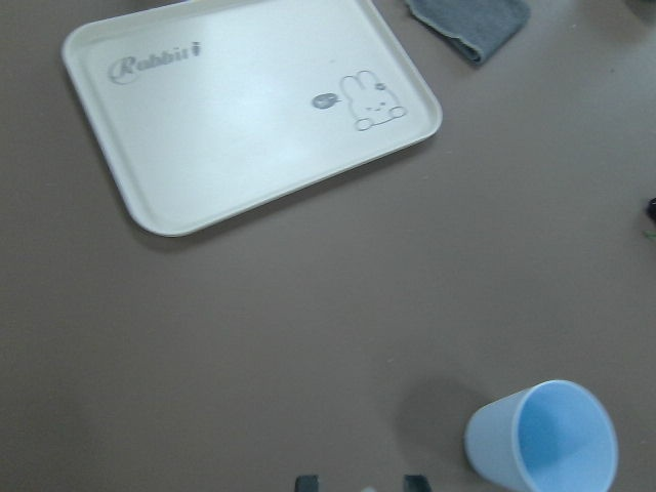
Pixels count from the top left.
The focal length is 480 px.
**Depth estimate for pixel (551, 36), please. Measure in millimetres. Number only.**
585

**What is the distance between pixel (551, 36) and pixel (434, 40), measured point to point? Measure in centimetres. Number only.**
16.7

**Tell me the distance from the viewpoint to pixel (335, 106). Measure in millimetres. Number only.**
467

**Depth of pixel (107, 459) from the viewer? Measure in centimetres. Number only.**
31.7

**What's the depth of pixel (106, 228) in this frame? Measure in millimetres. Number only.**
373

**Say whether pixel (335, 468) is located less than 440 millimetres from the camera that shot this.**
Yep

